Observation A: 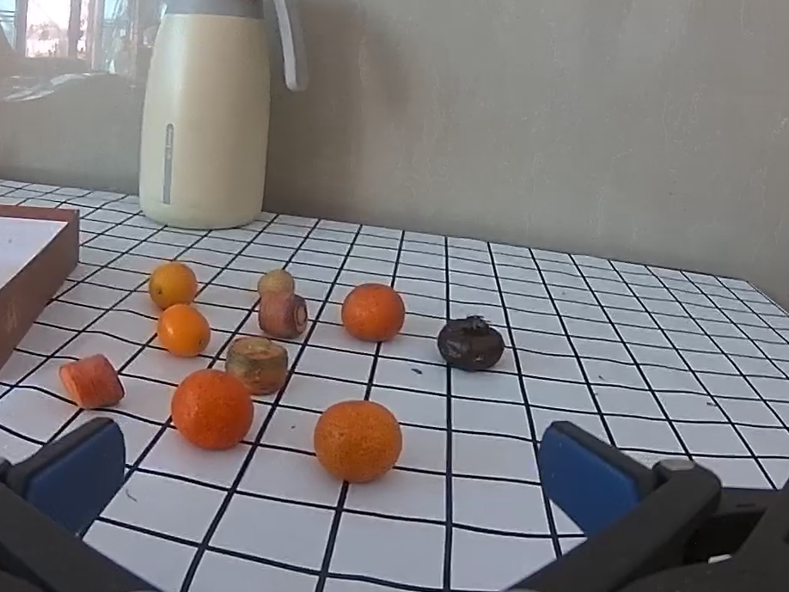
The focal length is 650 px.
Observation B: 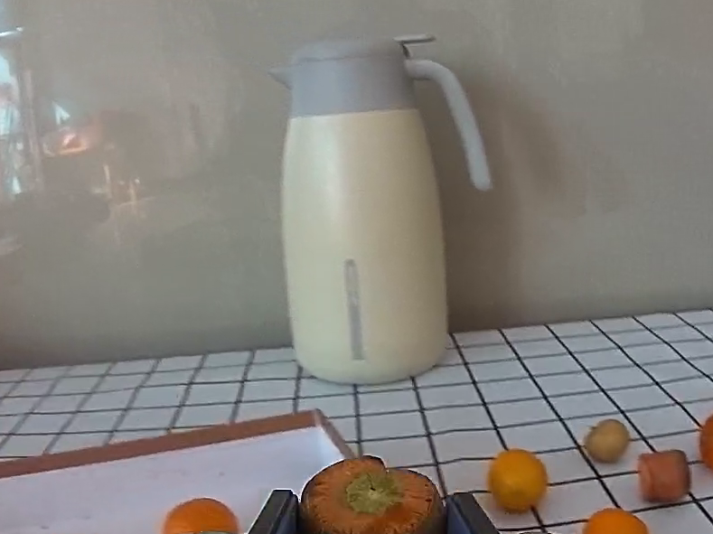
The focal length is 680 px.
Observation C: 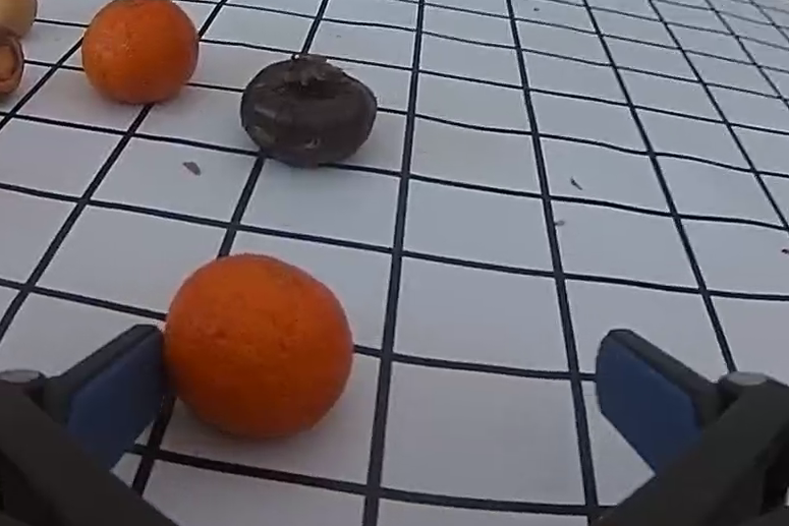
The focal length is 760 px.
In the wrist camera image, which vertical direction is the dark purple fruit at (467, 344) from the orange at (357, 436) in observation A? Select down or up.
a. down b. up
b
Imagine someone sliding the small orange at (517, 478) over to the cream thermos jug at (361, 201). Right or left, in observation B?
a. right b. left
b
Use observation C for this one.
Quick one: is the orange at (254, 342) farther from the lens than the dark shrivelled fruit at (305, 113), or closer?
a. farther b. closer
b
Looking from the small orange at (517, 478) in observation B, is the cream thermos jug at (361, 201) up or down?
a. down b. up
b
